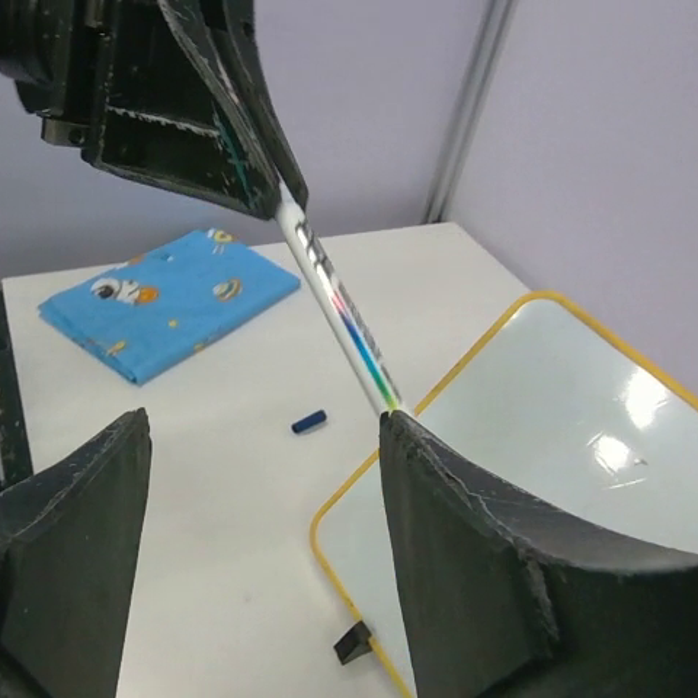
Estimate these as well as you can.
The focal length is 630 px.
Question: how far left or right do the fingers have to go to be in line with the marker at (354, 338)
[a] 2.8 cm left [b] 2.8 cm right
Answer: b

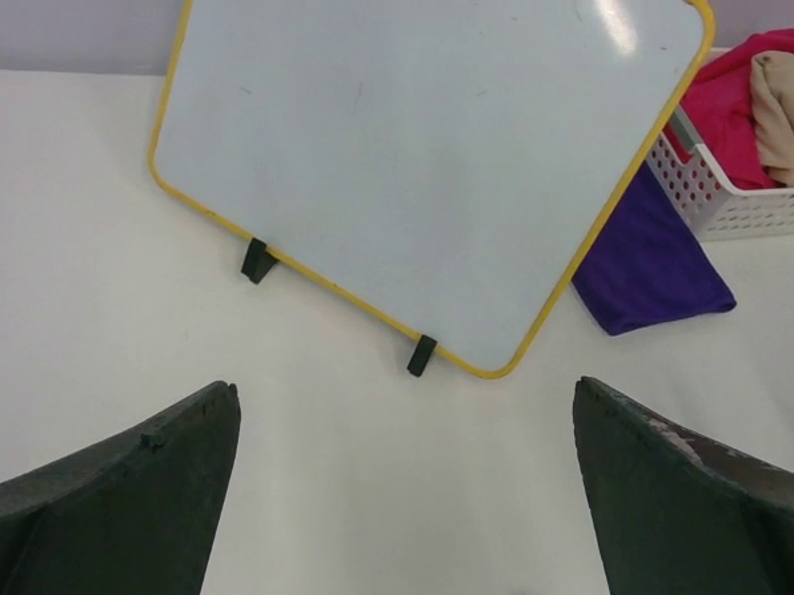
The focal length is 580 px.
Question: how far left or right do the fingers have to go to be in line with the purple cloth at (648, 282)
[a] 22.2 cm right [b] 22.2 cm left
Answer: a

